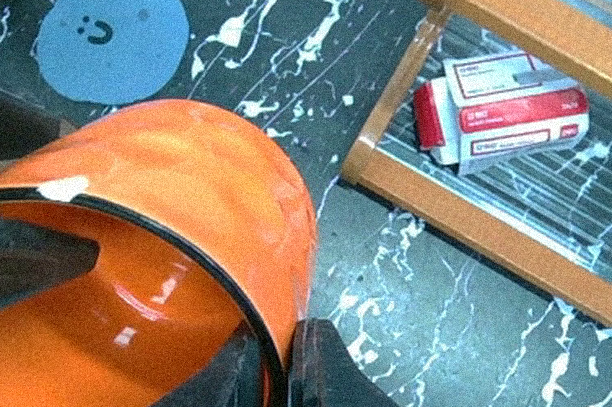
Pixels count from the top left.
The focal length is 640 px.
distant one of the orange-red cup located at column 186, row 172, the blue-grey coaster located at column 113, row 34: The blue-grey coaster
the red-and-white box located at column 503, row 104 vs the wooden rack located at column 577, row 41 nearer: The wooden rack
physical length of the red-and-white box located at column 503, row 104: 8.7cm
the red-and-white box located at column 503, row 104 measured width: 5.6cm
